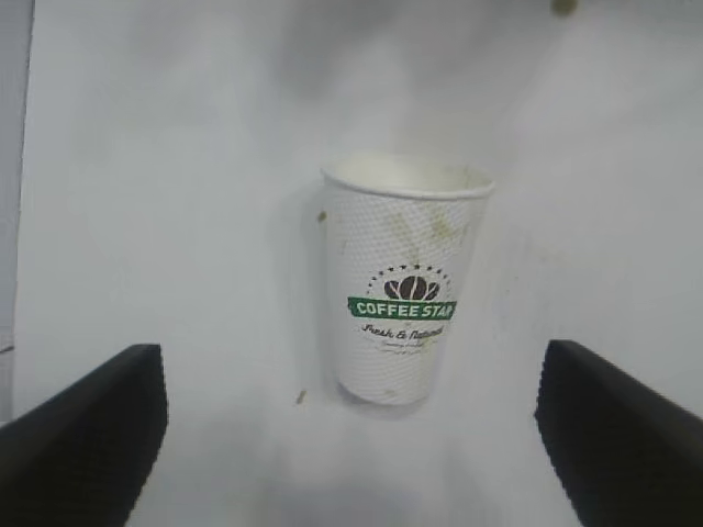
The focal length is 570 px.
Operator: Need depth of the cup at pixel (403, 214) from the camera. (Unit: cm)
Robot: Looks like 23.2 cm.
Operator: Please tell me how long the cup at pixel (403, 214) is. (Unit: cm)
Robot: close to 12.5 cm
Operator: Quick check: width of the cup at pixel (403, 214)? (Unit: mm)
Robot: Just about 63 mm.
